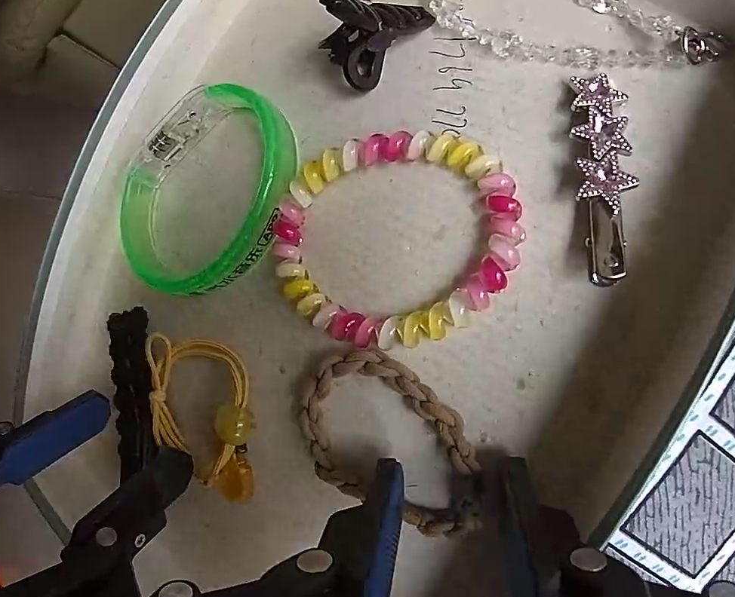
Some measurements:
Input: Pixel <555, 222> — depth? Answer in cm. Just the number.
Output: 12.2
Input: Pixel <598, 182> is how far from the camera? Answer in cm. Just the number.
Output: 11.2
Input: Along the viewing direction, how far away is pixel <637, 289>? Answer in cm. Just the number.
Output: 11.2
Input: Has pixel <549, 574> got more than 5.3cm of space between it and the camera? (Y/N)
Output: Y.
